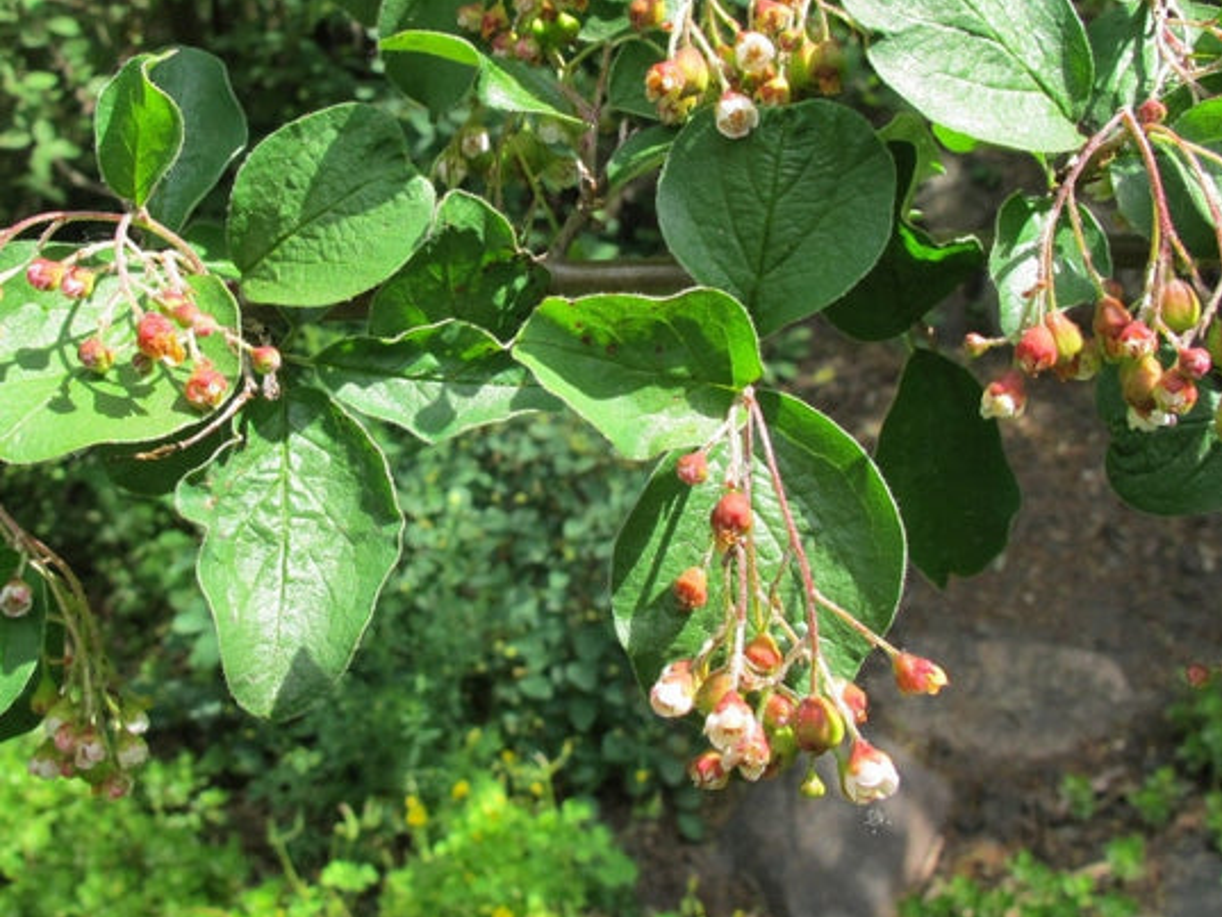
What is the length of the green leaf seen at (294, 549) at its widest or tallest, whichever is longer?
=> about 4.5 centimeters
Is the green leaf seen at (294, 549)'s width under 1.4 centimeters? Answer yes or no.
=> no
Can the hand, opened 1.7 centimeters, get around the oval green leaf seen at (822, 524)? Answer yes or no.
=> no
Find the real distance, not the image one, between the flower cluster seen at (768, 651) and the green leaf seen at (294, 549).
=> about 6.8 centimeters
